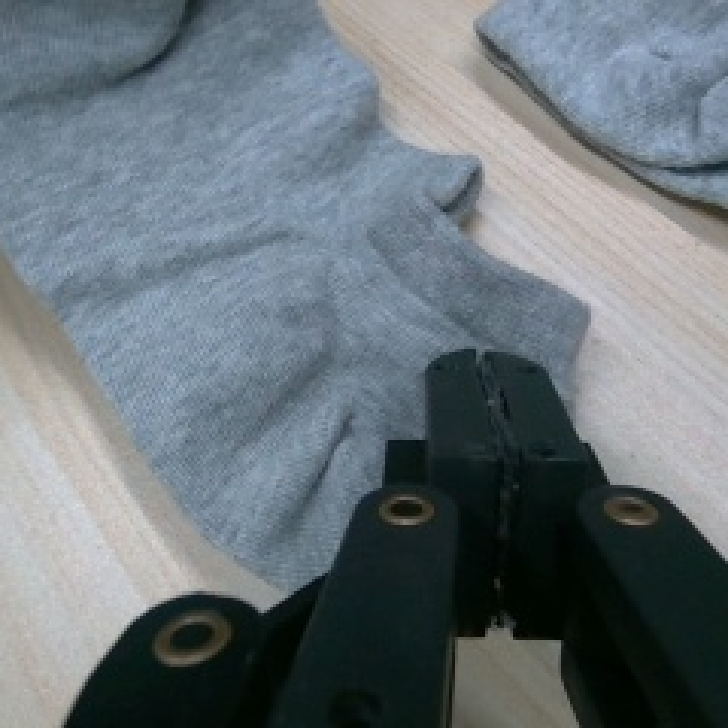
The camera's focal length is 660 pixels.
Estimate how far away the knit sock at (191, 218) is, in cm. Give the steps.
Actual size ≈ 7.8 cm
Edges: (57, 318), (375, 83)
Apparent size = √((375 - 57)² + (318 - 83)²) = 395 px
Depth = focal length × actual size / apparent size = 660 × 7.8 / 395 = 13.0 cm
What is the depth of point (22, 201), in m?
0.121
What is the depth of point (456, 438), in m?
0.077
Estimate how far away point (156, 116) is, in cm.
13.6
